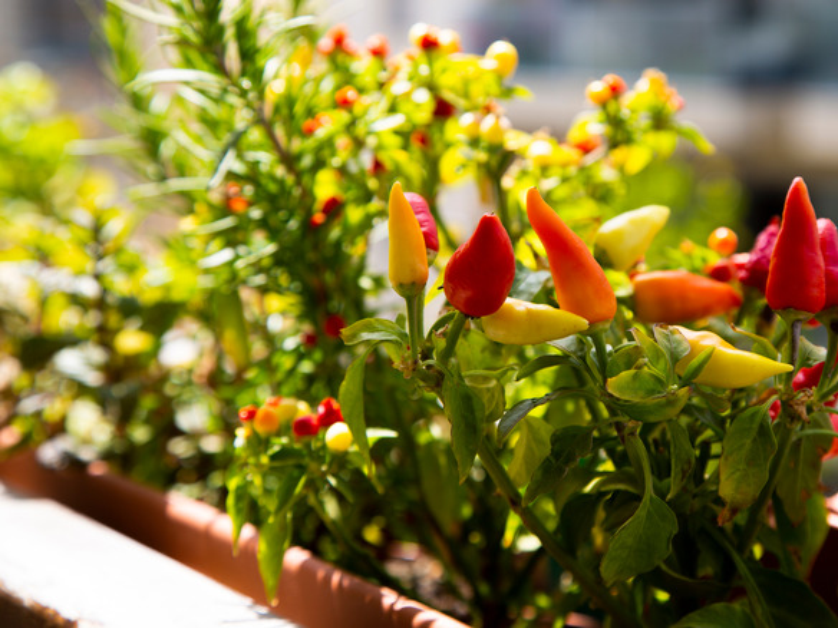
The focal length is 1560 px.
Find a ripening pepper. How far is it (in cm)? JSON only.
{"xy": [571, 264], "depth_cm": 44.7}
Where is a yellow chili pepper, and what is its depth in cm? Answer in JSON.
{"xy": [726, 362], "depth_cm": 44.3}
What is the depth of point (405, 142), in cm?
59.2
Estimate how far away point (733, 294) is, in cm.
50.7
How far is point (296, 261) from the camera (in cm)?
56.7
